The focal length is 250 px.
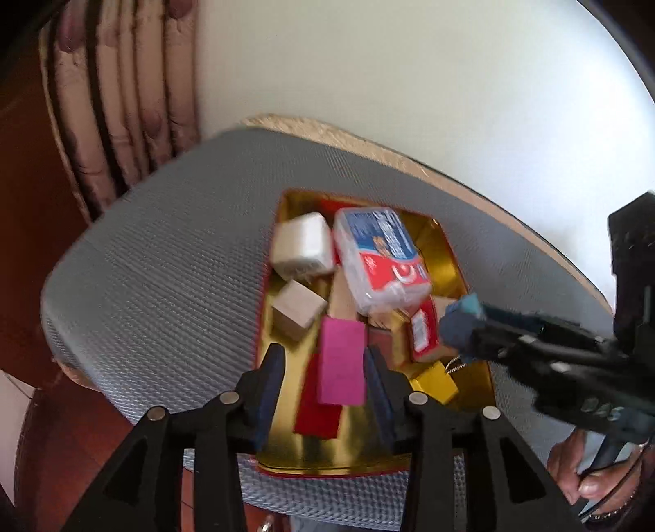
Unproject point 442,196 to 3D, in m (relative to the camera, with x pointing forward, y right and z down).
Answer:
(0.389, 0.210, -0.148)

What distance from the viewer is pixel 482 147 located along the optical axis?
372 mm

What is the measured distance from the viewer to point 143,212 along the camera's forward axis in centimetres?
25.1

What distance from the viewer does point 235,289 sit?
0.715 feet

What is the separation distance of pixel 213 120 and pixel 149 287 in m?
0.627

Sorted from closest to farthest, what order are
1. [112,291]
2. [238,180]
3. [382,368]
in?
[382,368]
[112,291]
[238,180]

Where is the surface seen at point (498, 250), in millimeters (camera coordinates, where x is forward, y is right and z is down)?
(335, 285, -50)

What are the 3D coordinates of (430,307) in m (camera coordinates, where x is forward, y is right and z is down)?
(0.199, 0.091, 0.023)

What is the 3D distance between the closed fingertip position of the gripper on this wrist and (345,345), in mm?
41

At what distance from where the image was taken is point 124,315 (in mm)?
179

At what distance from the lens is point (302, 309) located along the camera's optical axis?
7.29 inches

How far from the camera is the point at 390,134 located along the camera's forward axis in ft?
1.486

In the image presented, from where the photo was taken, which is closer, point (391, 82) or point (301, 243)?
point (301, 243)

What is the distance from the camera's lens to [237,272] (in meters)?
0.229

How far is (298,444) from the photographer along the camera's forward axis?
15.7 cm

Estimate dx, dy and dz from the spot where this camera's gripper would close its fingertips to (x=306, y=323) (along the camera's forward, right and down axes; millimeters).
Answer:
(50, -12, -4)

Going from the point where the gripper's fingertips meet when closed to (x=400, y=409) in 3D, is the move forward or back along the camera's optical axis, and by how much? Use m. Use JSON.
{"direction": "back", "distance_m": 0.058}

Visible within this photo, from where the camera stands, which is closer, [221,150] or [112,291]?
[112,291]

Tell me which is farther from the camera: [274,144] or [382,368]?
[274,144]

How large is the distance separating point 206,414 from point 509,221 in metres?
0.546

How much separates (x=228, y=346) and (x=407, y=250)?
0.167 m

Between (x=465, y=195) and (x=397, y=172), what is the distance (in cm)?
14.9

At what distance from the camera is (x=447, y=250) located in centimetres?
24.2

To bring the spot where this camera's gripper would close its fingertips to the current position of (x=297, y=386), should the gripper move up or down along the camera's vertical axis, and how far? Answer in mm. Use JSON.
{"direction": "down", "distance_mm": 48}

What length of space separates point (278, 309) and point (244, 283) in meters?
0.060

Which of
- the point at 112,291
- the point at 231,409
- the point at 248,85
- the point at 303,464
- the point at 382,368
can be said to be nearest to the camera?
the point at 231,409

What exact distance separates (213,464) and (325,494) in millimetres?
144
